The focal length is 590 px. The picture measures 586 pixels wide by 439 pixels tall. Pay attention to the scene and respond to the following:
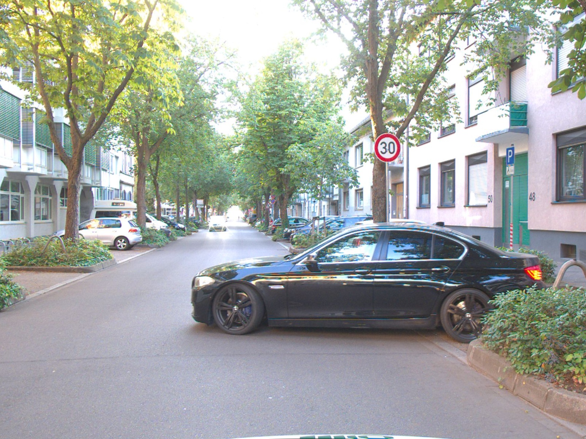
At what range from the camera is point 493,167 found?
20913mm

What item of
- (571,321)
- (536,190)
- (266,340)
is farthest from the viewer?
(536,190)

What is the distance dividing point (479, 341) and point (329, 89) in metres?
8.75

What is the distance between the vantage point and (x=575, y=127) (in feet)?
51.9

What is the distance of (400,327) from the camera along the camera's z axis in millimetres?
7469

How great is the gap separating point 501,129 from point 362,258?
43.2ft

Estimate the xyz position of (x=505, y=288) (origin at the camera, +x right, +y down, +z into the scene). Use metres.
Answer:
(2.68, 0.83, 7.38)

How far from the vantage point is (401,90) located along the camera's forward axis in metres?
14.8

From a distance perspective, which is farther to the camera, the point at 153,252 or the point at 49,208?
the point at 49,208

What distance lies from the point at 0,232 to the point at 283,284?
2378 centimetres

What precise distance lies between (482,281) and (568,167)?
11624mm

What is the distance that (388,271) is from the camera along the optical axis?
7.49m

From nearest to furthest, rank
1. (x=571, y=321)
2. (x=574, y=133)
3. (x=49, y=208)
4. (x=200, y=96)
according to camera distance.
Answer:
(x=571, y=321) < (x=574, y=133) < (x=200, y=96) < (x=49, y=208)

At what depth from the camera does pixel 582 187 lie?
1638 cm

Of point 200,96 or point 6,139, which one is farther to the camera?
point 200,96

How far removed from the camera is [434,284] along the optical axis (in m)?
7.38

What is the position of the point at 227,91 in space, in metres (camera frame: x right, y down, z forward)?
(-3.49, -6.54, 31.78)

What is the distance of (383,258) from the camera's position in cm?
754

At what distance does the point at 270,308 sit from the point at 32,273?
11213mm

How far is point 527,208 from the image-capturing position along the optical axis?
744 inches

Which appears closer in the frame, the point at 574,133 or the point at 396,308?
the point at 396,308

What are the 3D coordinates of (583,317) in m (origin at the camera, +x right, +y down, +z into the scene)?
(2.62, 0.84, 5.24)

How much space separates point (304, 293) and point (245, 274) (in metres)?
0.83
